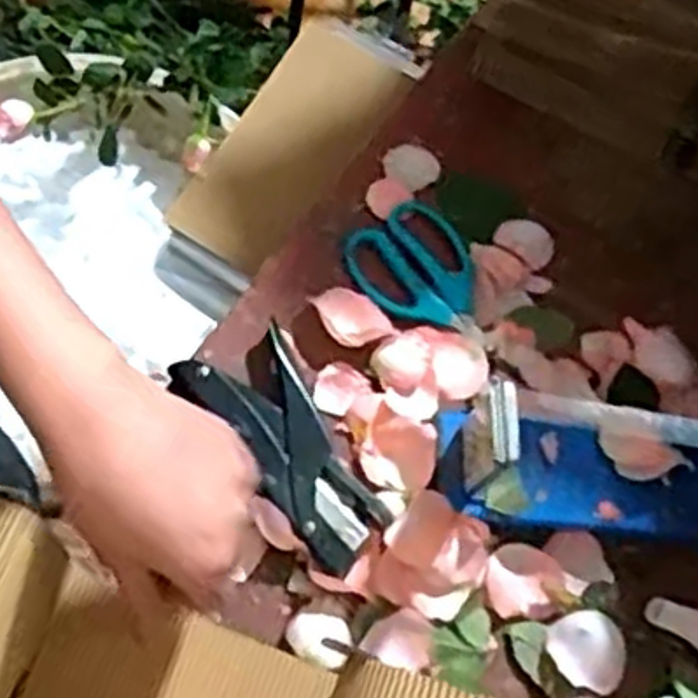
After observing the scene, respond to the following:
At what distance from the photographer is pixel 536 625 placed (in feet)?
2.074

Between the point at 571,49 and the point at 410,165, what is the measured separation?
0.131 meters

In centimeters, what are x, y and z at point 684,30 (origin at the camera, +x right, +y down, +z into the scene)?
(20.8, -20.0, 65.9)

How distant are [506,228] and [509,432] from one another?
0.218m

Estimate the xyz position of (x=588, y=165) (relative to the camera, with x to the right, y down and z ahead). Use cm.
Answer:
(17.3, -13.6, 77.4)

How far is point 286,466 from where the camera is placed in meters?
0.624

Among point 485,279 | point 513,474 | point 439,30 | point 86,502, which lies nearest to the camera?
point 86,502

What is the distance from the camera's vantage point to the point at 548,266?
709 mm

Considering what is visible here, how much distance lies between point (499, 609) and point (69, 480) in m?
0.293

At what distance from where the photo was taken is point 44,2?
5.637 feet

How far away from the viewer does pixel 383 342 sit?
66.1cm

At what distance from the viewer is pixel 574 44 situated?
2.281 ft

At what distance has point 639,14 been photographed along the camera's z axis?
26.04 inches

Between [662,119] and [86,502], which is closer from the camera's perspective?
[86,502]

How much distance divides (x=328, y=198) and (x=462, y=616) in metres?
0.290

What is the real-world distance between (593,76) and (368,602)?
37.6 centimetres

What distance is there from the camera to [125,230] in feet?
4.351

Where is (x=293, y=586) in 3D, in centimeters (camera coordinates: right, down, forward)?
(-3.4, 13.5, 62.2)

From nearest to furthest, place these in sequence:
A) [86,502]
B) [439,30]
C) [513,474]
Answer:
[86,502]
[513,474]
[439,30]

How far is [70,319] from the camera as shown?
44.1cm

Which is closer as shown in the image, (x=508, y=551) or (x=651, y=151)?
(x=508, y=551)

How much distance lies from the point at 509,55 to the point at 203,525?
0.428 metres
